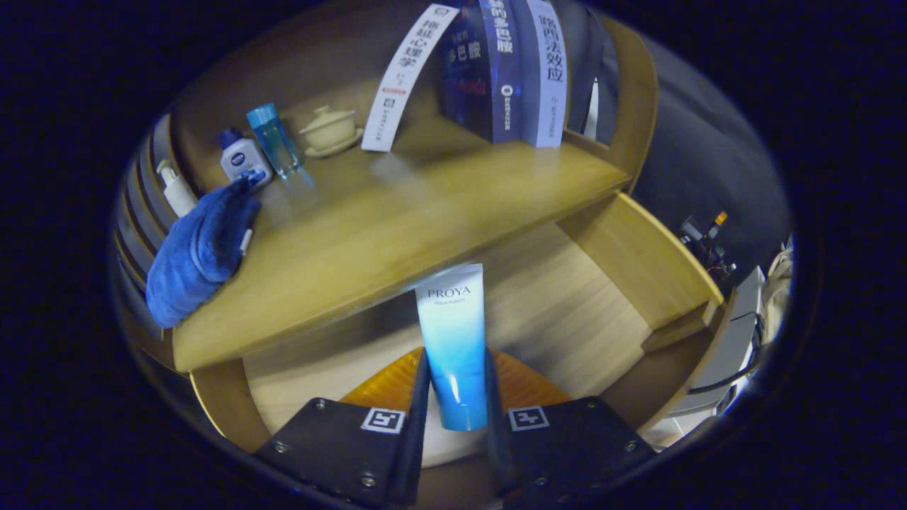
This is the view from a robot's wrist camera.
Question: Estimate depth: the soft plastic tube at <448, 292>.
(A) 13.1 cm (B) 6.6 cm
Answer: (A)

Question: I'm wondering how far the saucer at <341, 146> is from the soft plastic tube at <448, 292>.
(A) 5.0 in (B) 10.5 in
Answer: (B)

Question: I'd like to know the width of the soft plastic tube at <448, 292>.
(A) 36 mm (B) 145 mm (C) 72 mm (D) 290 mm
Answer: (A)

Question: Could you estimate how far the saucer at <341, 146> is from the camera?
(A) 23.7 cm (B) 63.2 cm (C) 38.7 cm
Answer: (A)

